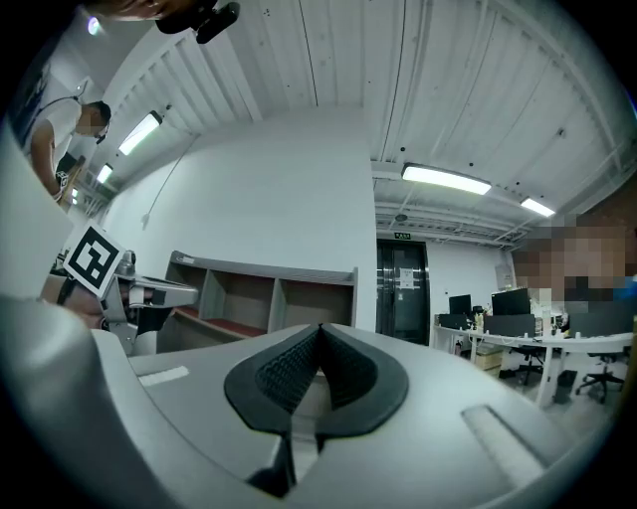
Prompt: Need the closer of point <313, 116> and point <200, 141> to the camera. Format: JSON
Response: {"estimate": "point <313, 116>"}

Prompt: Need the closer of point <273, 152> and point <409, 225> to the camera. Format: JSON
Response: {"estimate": "point <273, 152>"}

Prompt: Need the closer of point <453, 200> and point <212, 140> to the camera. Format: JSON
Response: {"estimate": "point <212, 140>"}

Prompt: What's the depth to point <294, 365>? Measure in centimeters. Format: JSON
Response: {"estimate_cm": 7.6}

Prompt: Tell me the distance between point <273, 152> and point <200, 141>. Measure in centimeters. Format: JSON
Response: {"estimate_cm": 126.9}

